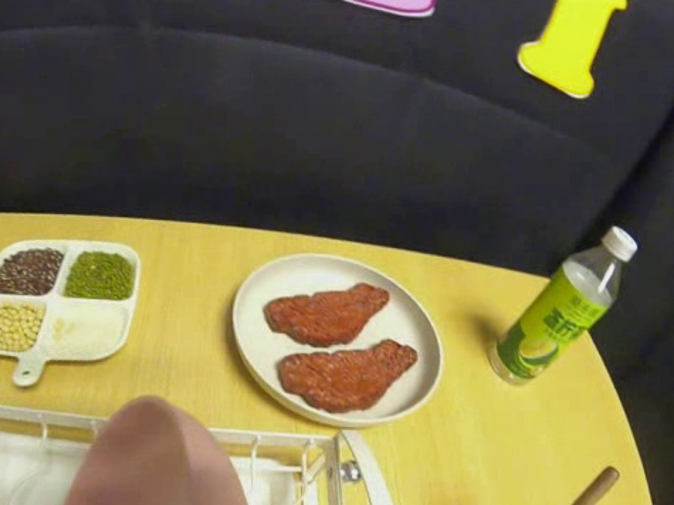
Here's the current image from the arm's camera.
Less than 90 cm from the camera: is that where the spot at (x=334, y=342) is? Yes
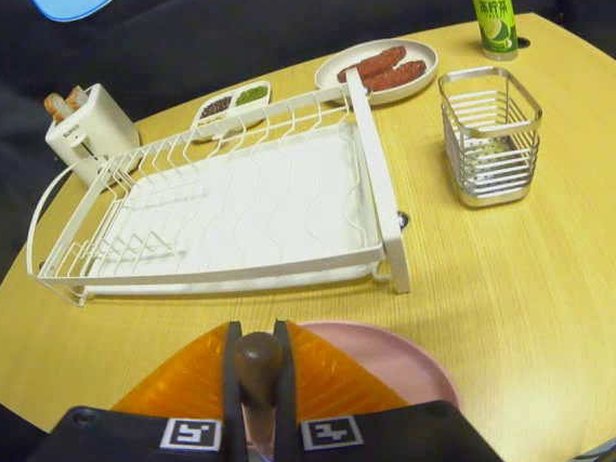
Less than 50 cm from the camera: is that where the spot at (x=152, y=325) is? Yes
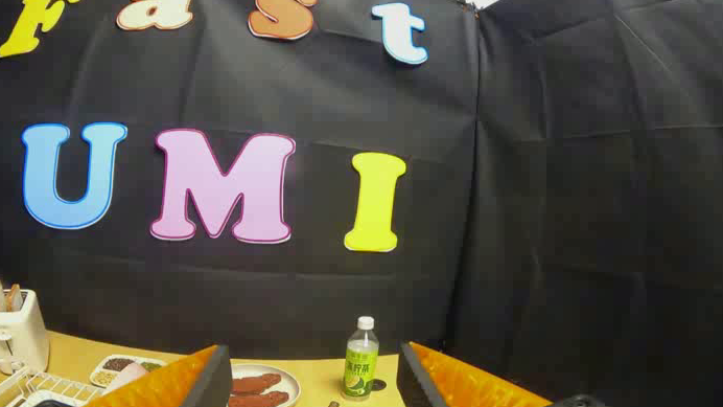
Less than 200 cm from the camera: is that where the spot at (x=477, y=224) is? Yes
